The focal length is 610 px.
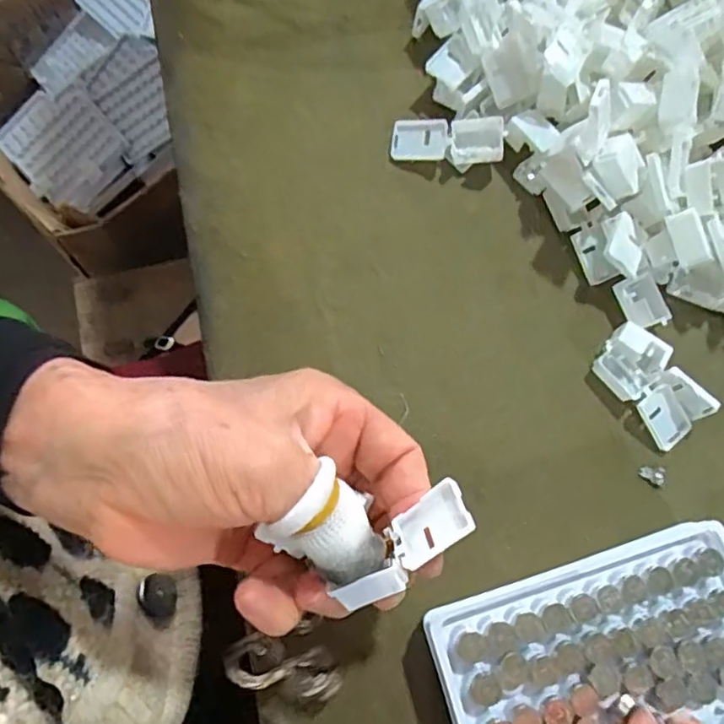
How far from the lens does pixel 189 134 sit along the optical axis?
305 millimetres

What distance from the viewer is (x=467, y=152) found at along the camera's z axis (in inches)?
12.11

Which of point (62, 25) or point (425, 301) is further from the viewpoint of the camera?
point (62, 25)

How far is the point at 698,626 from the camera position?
9.55 inches

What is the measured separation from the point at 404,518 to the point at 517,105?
0.22 metres

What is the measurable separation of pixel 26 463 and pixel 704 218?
0.973 feet

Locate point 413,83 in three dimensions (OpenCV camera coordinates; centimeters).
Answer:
(2.7, -14.7, 32.3)

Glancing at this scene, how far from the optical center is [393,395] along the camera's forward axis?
0.28 metres

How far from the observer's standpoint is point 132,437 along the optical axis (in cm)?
17.9

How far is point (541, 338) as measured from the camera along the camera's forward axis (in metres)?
0.30

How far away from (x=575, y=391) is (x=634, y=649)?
0.373ft

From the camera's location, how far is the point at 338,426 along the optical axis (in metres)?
0.21

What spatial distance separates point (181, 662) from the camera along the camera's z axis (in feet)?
0.97

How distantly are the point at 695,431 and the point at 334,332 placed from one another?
7.05 inches

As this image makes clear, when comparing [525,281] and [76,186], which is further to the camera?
[76,186]

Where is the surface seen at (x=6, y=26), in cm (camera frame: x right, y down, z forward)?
(-45.9, -43.3, 79.0)

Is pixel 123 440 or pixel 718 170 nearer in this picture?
pixel 123 440

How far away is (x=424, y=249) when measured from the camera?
0.30m

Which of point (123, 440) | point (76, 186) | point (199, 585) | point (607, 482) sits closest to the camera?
point (123, 440)

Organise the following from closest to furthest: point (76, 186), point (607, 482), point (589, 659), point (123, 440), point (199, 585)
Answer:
1. point (123, 440)
2. point (589, 659)
3. point (607, 482)
4. point (199, 585)
5. point (76, 186)

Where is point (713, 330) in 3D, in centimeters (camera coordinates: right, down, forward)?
(17.5, -1.6, 30.5)

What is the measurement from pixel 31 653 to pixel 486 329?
245 millimetres

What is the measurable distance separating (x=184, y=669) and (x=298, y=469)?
6.99 inches
